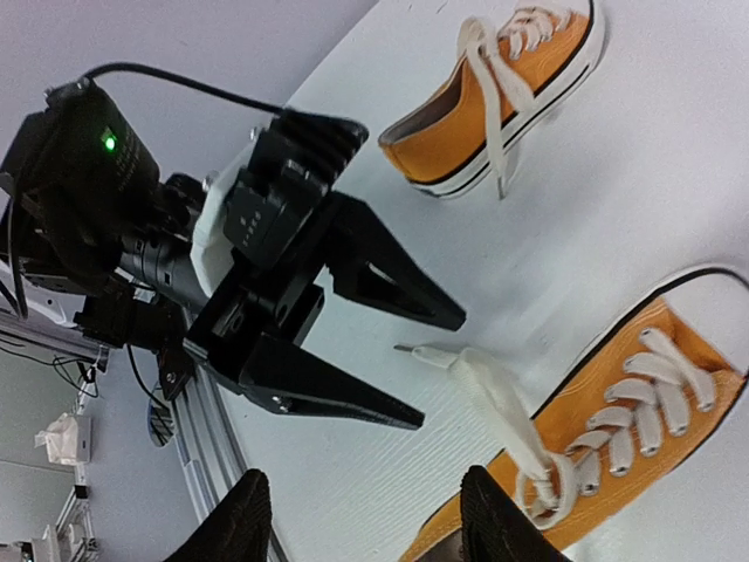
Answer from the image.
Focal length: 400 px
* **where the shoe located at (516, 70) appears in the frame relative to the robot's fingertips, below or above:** above
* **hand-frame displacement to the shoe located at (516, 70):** 11.4 cm right; 11.4 cm up; 24.8 cm forward
